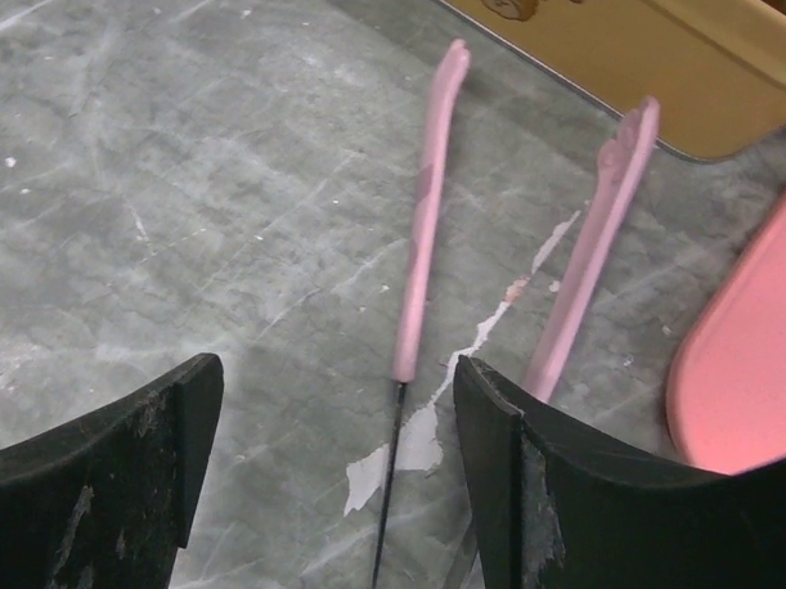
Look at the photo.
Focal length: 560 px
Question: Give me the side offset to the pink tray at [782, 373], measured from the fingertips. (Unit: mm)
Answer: 132 right

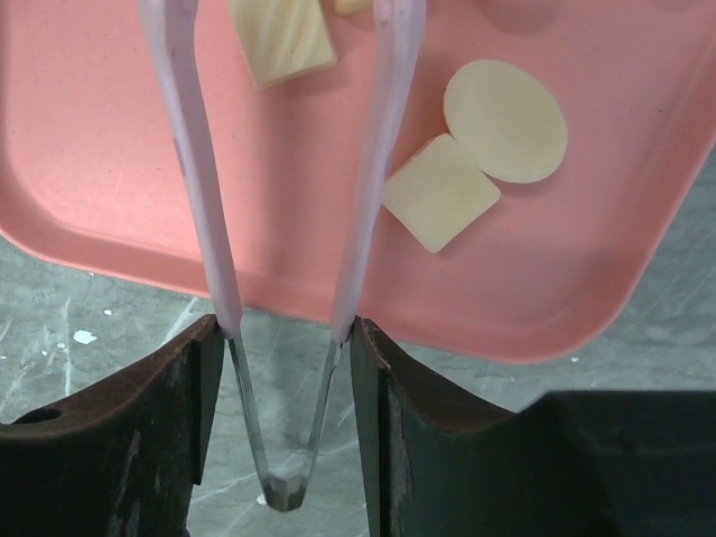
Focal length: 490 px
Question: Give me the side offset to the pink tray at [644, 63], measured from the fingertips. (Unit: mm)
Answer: 106 right

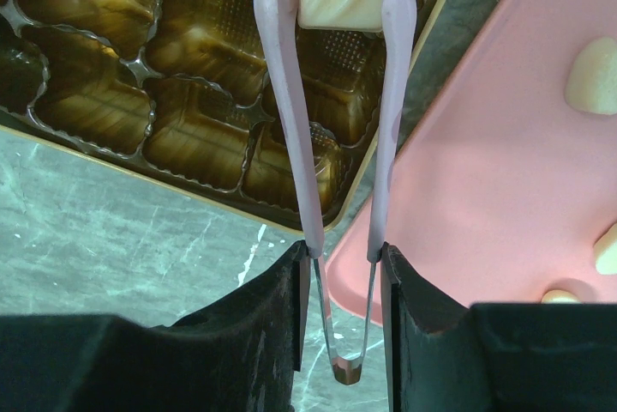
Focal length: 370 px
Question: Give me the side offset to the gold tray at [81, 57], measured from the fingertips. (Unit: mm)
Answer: 119 left

